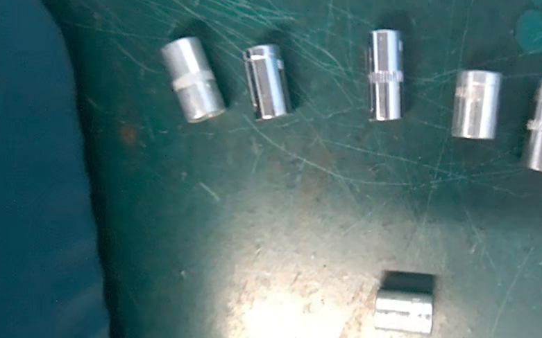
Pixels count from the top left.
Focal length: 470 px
**Question:** Work out how far pixel (500, 109) is from the camera's viewpoint. I need it in centimeters. Roughly is fine.
**Answer:** Roughly 14 cm.

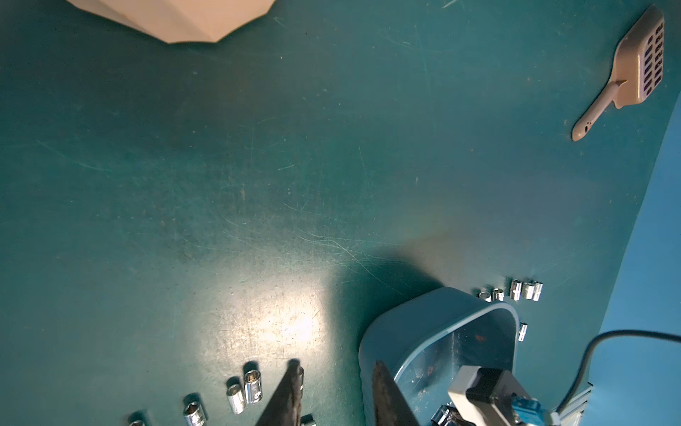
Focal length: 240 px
**Question:** Work out how far pixel (377, 157) is from the camera's viewpoint. I need it in centimeters. Roughly is fine.
**Answer:** Roughly 20 cm.

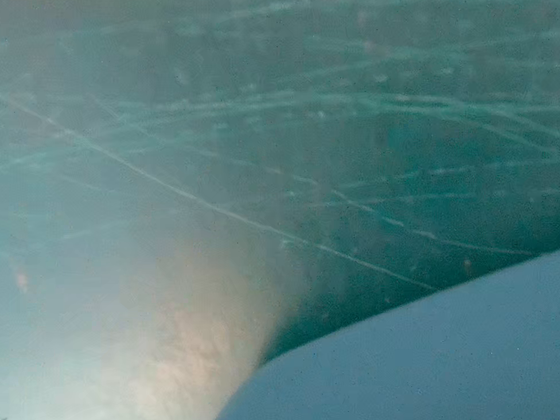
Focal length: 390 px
**Question:** Work out how far pixel (112, 14) is from the camera's viewpoint. I need it in centimeters. Roughly is fine.
**Answer:** Roughly 8 cm.

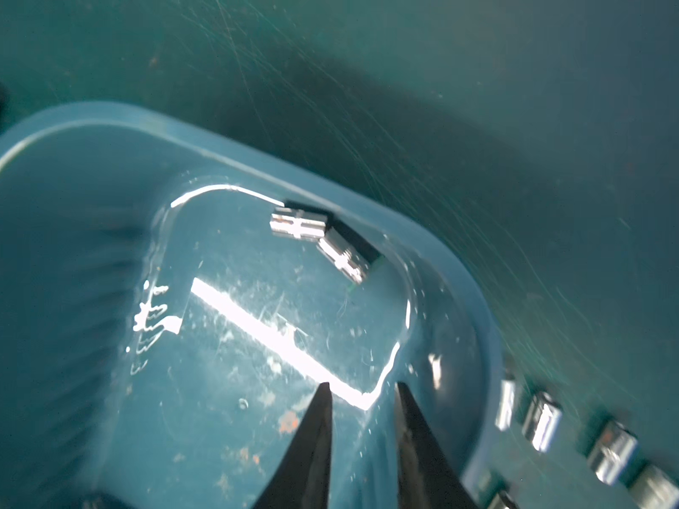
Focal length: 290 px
**Question:** Work out how far pixel (50, 131) is from the camera's viewpoint. I need it in centimeters. Roughly is fine.
**Answer:** Roughly 8 cm.

